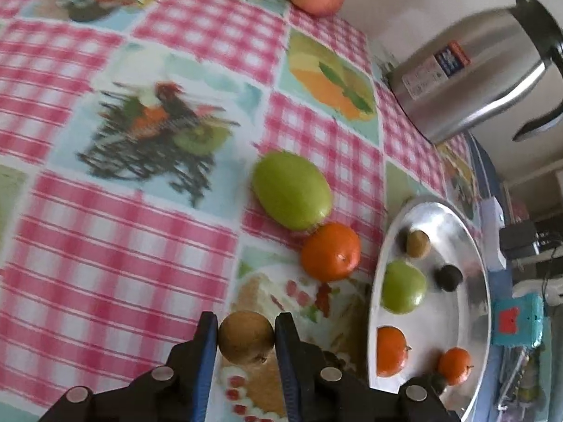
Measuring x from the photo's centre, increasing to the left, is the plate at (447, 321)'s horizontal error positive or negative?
negative

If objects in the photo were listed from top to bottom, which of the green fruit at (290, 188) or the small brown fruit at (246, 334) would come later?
the small brown fruit

